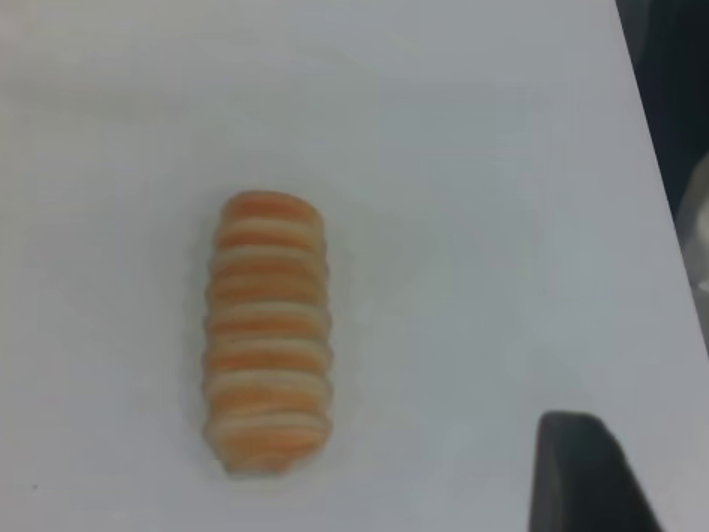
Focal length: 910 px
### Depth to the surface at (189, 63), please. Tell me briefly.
0.536 meters, roughly.

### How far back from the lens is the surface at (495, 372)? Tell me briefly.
Its depth is about 0.485 meters.

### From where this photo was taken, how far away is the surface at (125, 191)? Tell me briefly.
That's 0.494 meters.

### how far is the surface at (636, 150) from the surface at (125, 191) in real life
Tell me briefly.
That's roughly 0.303 meters.

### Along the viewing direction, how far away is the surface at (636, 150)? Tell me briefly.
Close to 0.559 meters.

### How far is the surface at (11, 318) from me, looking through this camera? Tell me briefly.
About 0.454 meters.

